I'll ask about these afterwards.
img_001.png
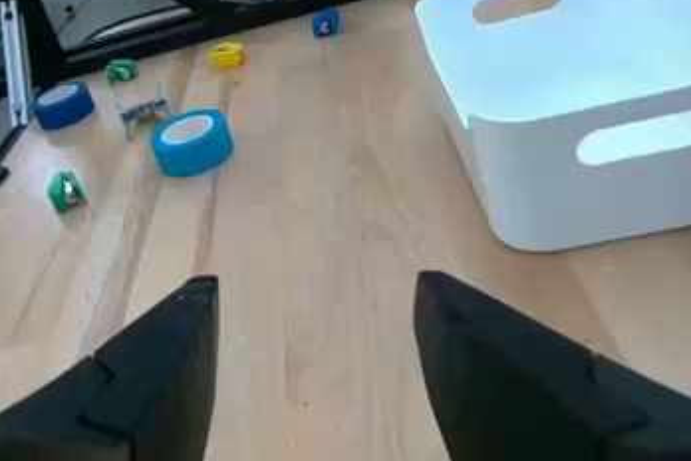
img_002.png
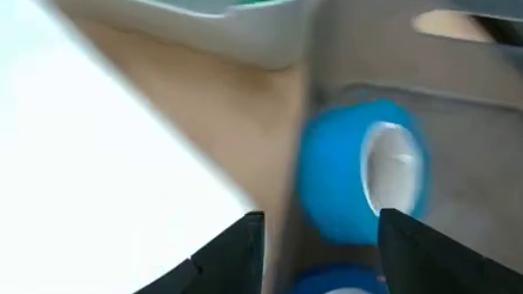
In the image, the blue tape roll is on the right.
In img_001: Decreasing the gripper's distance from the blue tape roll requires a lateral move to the left.
